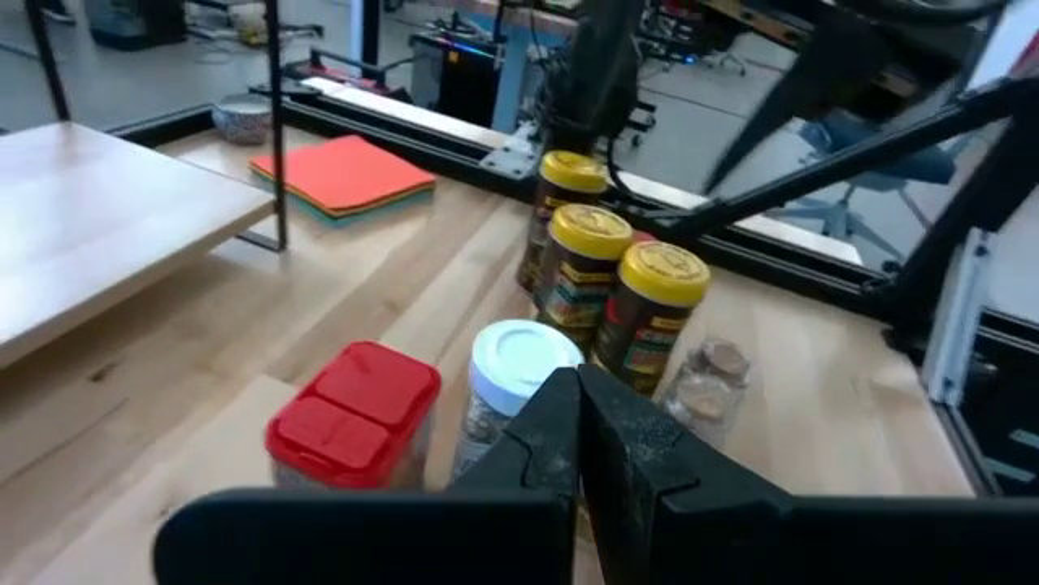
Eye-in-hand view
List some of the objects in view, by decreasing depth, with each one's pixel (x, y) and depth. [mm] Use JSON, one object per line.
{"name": "black computer tower", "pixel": [452, 77], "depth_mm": 2322}
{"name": "patterned bowl", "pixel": [241, 119], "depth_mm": 531}
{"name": "wooden shelf", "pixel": [90, 220], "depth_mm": 322}
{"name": "brown jar with yellow lid", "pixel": [585, 249], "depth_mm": 305}
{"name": "glass jar with cork", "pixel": [708, 389], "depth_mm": 286}
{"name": "brown jar with yellow lid", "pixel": [659, 285], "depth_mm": 280}
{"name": "white-lidded jar", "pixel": [510, 361], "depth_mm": 204}
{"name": "red-lidded container", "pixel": [362, 421], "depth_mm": 198}

